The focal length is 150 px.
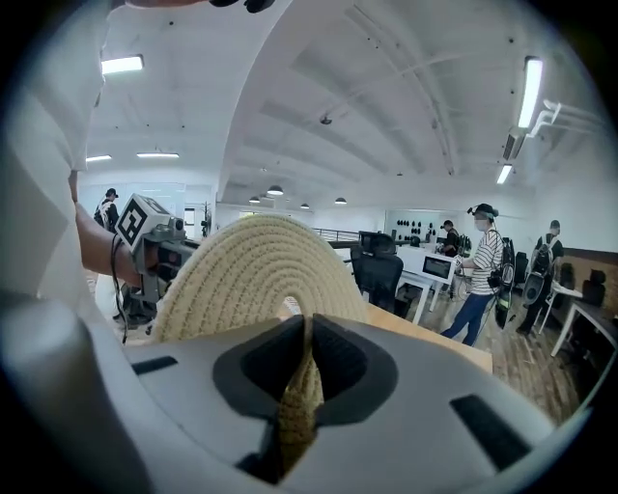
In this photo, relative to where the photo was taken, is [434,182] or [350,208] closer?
[434,182]

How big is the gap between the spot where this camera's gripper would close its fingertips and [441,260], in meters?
1.58

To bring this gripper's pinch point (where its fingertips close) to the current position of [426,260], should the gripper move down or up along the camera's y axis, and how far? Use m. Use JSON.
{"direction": "down", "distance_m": 0.109}

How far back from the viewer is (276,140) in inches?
146.36

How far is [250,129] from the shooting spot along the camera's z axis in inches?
123.45

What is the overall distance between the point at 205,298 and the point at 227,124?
14.688 feet

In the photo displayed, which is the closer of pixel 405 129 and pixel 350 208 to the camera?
pixel 405 129

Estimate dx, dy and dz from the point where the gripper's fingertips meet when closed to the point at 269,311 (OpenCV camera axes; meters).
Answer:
(-0.024, 0.000, 0.001)

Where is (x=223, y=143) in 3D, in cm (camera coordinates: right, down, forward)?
(-255.2, -305.3, 348.3)

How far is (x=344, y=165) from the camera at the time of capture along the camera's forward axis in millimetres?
5183

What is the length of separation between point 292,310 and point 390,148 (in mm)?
4938

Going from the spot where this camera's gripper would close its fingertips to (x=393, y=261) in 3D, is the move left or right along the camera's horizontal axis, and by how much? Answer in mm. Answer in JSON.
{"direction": "right", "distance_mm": 609}

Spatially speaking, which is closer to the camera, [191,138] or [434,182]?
[191,138]

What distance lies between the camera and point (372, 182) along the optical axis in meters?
6.12

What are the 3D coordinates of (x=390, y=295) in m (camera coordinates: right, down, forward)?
(0.652, 0.406, 1.036)

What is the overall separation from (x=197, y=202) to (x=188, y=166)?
1.23 metres

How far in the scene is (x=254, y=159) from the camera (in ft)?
15.22

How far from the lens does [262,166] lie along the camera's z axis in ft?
16.78

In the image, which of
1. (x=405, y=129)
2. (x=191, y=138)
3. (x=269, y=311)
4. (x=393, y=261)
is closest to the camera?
(x=269, y=311)

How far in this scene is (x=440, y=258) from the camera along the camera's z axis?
3.565 ft

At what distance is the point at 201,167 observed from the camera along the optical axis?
379.0cm

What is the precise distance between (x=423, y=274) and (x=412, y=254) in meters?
0.24

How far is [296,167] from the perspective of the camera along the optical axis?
5.36 metres

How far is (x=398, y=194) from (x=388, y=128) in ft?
11.26

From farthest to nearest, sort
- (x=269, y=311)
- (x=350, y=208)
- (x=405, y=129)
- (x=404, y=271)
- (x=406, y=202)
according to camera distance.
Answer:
(x=350, y=208) > (x=406, y=202) > (x=405, y=129) > (x=404, y=271) > (x=269, y=311)

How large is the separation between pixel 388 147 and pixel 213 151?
5431 mm

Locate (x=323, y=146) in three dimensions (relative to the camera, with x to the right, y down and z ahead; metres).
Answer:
(0.443, -3.046, 3.982)
